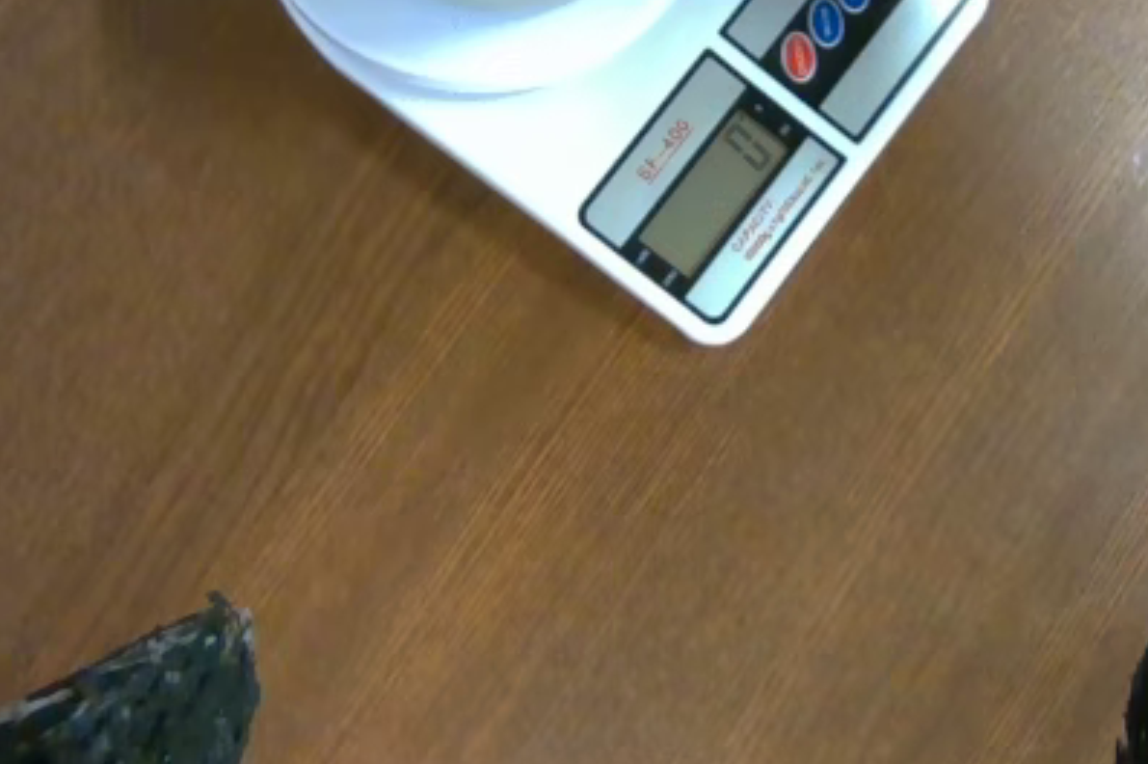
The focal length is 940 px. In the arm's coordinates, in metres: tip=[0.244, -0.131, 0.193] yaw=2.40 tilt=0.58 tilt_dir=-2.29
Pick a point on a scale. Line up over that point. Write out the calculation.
Scale: pixel (735, 140)
Where the gripper would land: (709, 531)
Error right in the image ≈ 0.007 m
Error up in the image ≈ 0.120 m
Image right, in the arm's axes = (cos(yaw), sin(yaw)) = (cos(2.40), sin(2.40)) = (-0.737, 0.675)
Image up, in the arm's axes = (-sin(yaw), cos(yaw)) = (-0.675, -0.737)
Move = error right * image right + error up * image up = 0.007 * (-0.737, 0.675) + 0.120 * (-0.675, -0.737) = (-0.086, -0.084) m
Target = tip + move = (0.244, -0.131) + (-0.086, -0.084) = (0.158, -0.215) m
Distance to move = sqrt((-0.086)^2 + (-0.084)^2) = 0.120 m
Lined up before the move (within 0.02 m)? 0.120 >= 0.02, so no
